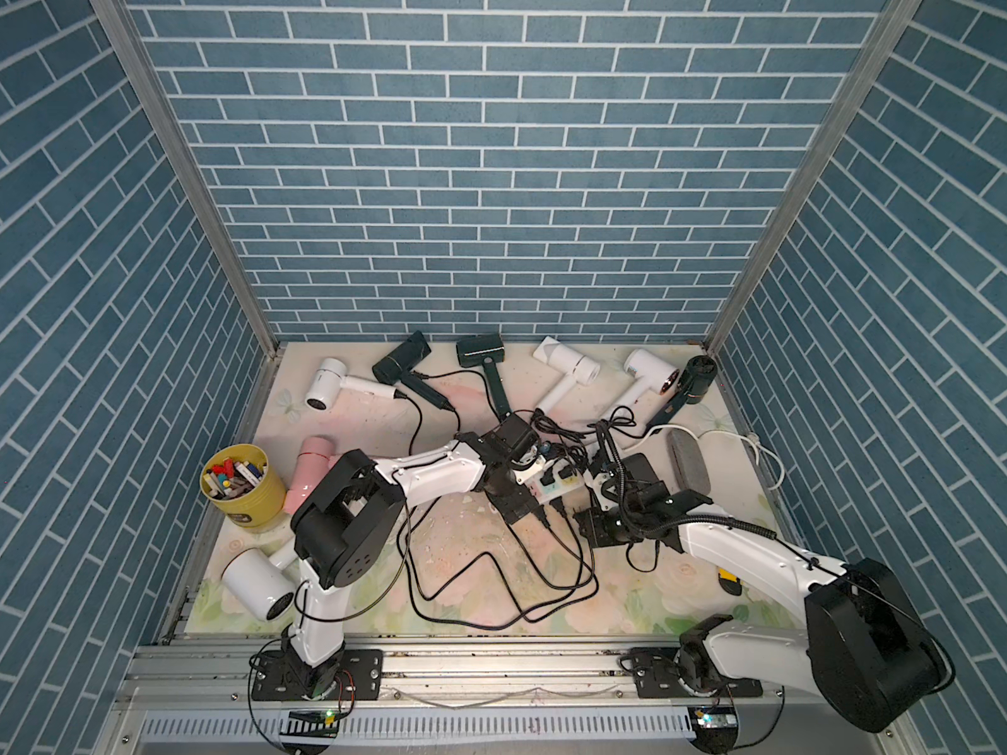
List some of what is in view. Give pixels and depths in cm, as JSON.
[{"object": "dark green dryer right corner", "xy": [693, 384], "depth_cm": 106.8}, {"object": "yellow cup of pens", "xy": [240, 480], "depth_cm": 87.6}, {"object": "white glossy hair dryer", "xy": [648, 371], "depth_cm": 112.5}, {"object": "dark green dryer", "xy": [487, 350], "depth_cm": 114.1}, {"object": "white hair dryer", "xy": [332, 376], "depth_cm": 109.3}, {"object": "dark green dryer angled nozzle", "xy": [396, 366], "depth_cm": 111.5}]
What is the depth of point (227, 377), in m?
1.06
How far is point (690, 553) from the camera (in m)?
0.61
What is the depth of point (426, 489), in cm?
57.8
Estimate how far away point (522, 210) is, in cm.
97.4
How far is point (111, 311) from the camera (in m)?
0.72
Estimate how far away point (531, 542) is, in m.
0.90
